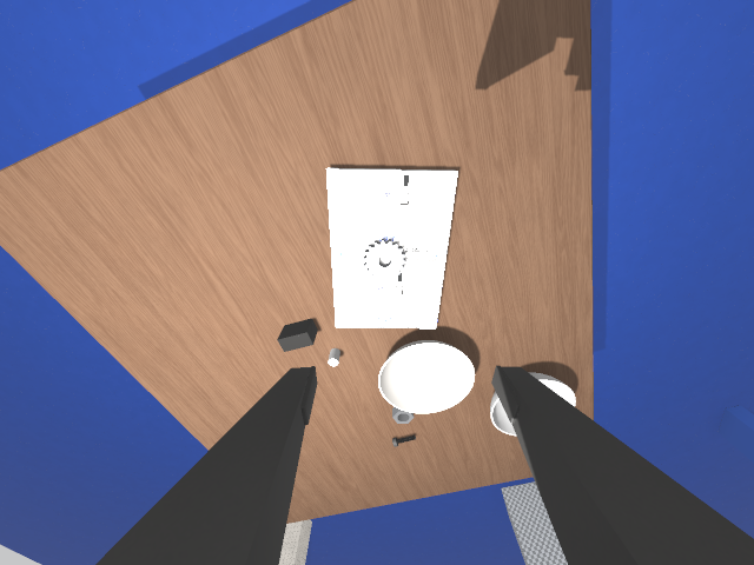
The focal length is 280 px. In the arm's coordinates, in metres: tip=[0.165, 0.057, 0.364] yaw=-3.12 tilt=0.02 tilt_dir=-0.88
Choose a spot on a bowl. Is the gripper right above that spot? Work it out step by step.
Bowl: at (425, 377)
Going straight down, the gripper lands at: (384, 201)
Gap right in the image ≈ 0.073 m
Gap up in the image ≈ -0.283 m
Image right, in the arm's axes = (cos(yaw), sin(yaw)) = (cos(-3.12), sin(-3.12)) = (-1.000, -0.022)
Image up, in the arm's axes = (-sin(yaw), cos(yaw)) = (0.022, -1.000)
Move = gap right × image right + gap up × image up = 0.073 × (-1.000, -0.022) + (-0.283) × (0.022, -1.000) = (-0.079, 0.281) m
New position = tip + move = (0.165, 0.057) + (-0.079, 0.281) = (0.086, 0.338) m
Distance to move = √((-0.079)² + 0.281²) = 0.292 m
Lined up (within 0.02 m)? 0.292 ≥ 0.02, so no
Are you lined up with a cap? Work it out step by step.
Cap: at (333, 357)
Going straight down, the gripper lands at: (384, 201)
Gap right in the image ≈ -0.071 m
Gap up in the image ≈ -0.226 m
Image right, in the arm's axes = (cos(yaw), sin(yaw)) = (cos(-3.12), sin(-3.12)) = (-1.000, -0.022)
Image up, in the arm's axes = (-sin(yaw), cos(yaw)) = (0.022, -1.000)
Move = gap right × image right + gap up × image up = -0.071 × (-1.000, -0.022) + (-0.226) × (0.022, -1.000) = (0.066, 0.228) m
New position = tip + move = (0.165, 0.057) + (0.066, 0.228) = (0.231, 0.285) m
Distance to move = √(0.066² + 0.228²) = 0.237 m
Lined up (within 0.02 m)? 0.237 ≥ 0.02, so no
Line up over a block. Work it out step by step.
Block: at (297, 334)
Going straight down, the gripper lands at: (384, 201)
Gap right in the image ≈ -0.116 m
Gap up in the image ≈ -0.175 m
Image right, in the arm's axes = (cos(yaw), sin(yaw)) = (cos(-3.12), sin(-3.12)) = (-1.000, -0.022)
Image up, in the arm's axes = (-sin(yaw), cos(yaw)) = (0.022, -1.000)
Move = gap right × image right + gap up × image up = -0.116 × (-1.000, -0.022) + (-0.175) × (0.022, -1.000) = (0.112, 0.178) m
New position = tip + move = (0.165, 0.057) + (0.112, 0.178) = (0.277, 0.235) m
Distance to move = √(0.112² + 0.178²) = 0.210 m
Lined up before the move (within 0.02 m)? 0.210 ≥ 0.02, so no
